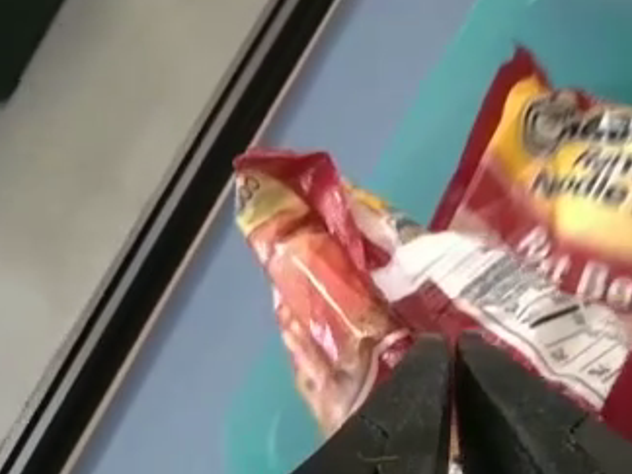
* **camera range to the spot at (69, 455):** 12.0 inches.
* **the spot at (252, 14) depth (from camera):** 68.5 inches.
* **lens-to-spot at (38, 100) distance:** 86.2 inches.
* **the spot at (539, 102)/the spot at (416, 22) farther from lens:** The spot at (416, 22).
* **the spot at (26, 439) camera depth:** 12.2 inches.
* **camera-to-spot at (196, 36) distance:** 72.5 inches.
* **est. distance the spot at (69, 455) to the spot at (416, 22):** 10.1 inches.
